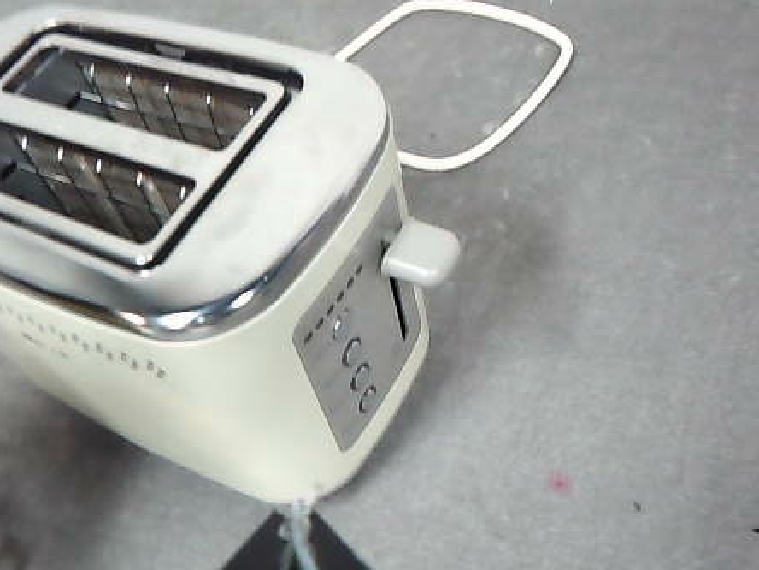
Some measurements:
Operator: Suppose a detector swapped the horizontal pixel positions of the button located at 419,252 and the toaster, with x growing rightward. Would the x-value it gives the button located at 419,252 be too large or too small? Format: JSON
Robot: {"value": "too small"}
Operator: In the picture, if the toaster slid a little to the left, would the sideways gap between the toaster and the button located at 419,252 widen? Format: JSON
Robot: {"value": "yes"}
